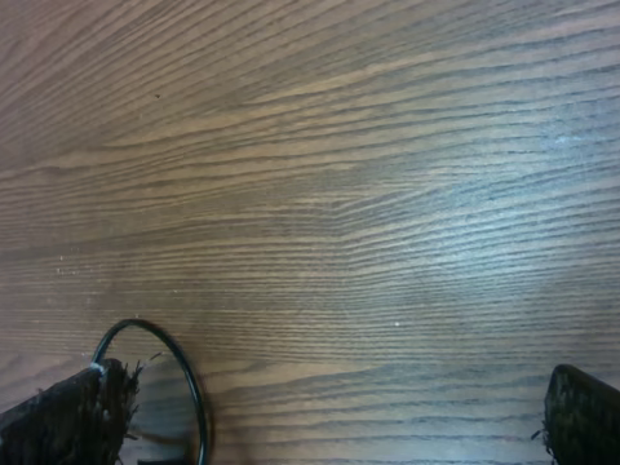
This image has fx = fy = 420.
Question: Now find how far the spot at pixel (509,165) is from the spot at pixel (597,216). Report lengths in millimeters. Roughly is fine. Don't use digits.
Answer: Forty-four millimetres

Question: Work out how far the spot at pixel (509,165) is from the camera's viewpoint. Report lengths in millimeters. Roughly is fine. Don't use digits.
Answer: One hundred ninety-two millimetres

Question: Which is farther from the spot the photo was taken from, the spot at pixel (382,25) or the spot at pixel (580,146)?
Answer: The spot at pixel (382,25)

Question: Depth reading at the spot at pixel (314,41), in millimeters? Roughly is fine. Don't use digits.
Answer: Two hundred forty-eight millimetres

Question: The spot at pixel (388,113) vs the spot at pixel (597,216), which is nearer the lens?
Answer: The spot at pixel (597,216)

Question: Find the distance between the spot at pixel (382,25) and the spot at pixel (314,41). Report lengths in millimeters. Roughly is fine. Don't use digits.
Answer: Forty-three millimetres

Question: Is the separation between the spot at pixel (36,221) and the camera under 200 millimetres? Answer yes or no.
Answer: No

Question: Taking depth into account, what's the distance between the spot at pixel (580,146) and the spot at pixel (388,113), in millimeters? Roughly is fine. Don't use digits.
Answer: Ninety-five millimetres

